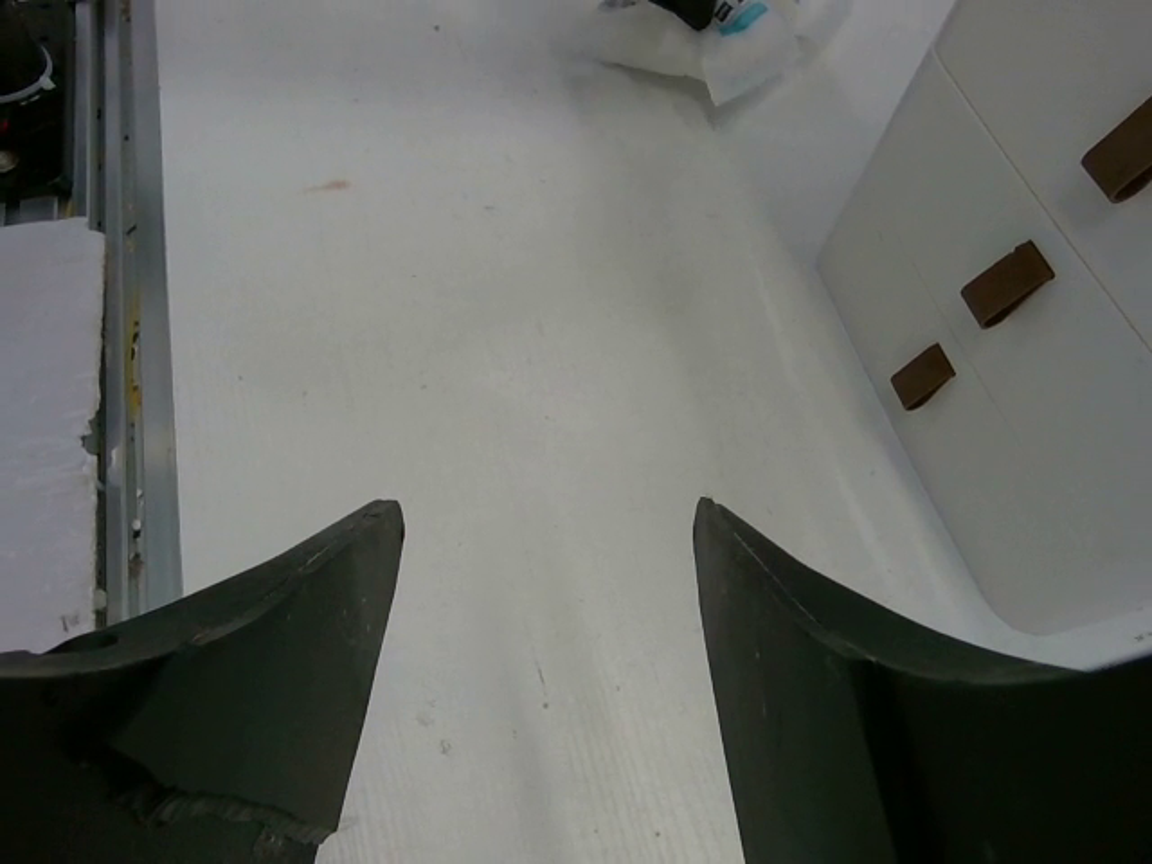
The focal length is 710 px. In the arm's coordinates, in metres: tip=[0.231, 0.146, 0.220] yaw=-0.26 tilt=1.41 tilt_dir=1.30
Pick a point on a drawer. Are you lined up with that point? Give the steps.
Drawer: pixel (1026, 449)
Spot straight below the gripper: (516, 697)
Offset right in the picture ≈ 0.224 m
Offset up in the picture ≈ 0.097 m
Picture right, in the arm's axes = (cos(yaw), sin(yaw)) = (cos(-0.26), sin(-0.26)) = (0.966, -0.257)
Picture up, in the arm's axes = (-sin(yaw), cos(yaw)) = (0.257, 0.966)
Move = offset right × picture right + offset up × picture up = 0.224 × (0.966, -0.257) + 0.097 × (0.257, 0.966) = (0.241, 0.036) m
New position = tip + move = (0.231, 0.146) + (0.241, 0.036) = (0.472, 0.182) m
Distance to move = √(0.241² + 0.036²) = 0.244 m
Lined up (within 0.02 m)? 0.244 ≥ 0.02, so no
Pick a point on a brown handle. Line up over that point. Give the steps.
Brown handle: pixel (994, 296)
Spot straight below the gripper: (516, 697)
Offset right in the picture ≈ 0.196 m
Offset up in the picture ≈ 0.148 m
Picture right, in the arm's axes = (cos(yaw), sin(yaw)) = (cos(-0.26), sin(-0.26)) = (0.966, -0.257)
Picture up, in the arm's axes = (-sin(yaw), cos(yaw)) = (0.257, 0.966)
Move = offset right × picture right + offset up × picture up = 0.196 × (0.966, -0.257) + 0.148 × (0.257, 0.966) = (0.227, 0.093) m
New position = tip + move = (0.231, 0.146) + (0.227, 0.093) = (0.458, 0.239) m
Distance to move = √(0.227² + 0.093²) = 0.245 m
Lined up before moving (within 0.02 m)? 0.245 ≥ 0.02, so no
